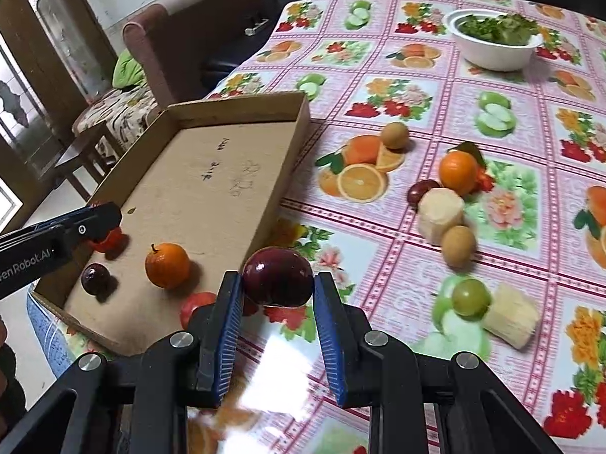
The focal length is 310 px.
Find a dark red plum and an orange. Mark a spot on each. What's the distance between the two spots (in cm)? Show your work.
Dark red plum: at (277, 275), depth ≈ 11.9 cm
Orange: at (168, 263), depth ≈ 21.6 cm
Difference across the image ≈ 8.2 cm
Depth difference = 21.6 - 11.9 = 9.7 cm
Straight-line distance = sqrt(difference across the image^2 + depth difference^2) = sqrt(8.2^2 + 9.7^2) = 12.7 cm
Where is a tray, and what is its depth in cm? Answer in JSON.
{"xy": [293, 136], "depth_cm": 27.6}
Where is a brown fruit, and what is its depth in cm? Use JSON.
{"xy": [396, 134], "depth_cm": 26.5}
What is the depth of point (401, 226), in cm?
22.0
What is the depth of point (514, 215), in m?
0.188
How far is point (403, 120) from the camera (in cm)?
30.2
